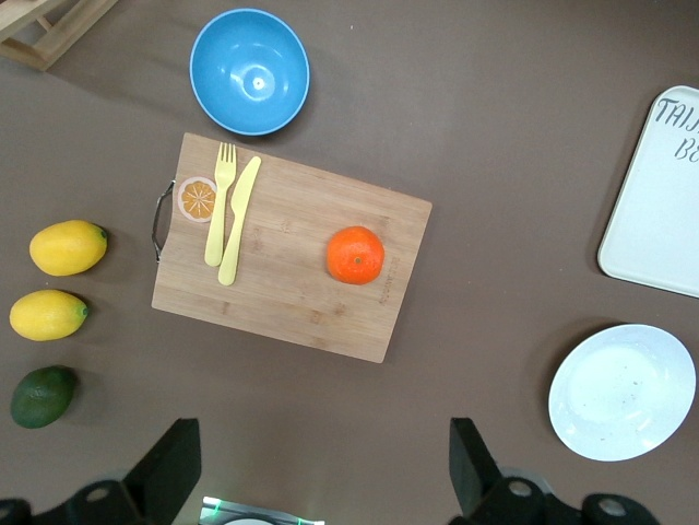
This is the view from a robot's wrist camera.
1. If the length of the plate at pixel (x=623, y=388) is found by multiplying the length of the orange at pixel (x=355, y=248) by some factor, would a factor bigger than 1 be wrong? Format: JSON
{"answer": "no"}
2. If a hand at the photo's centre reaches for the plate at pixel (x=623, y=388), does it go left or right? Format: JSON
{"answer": "right"}
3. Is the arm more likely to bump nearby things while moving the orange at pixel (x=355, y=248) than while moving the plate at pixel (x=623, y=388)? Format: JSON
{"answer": "no"}
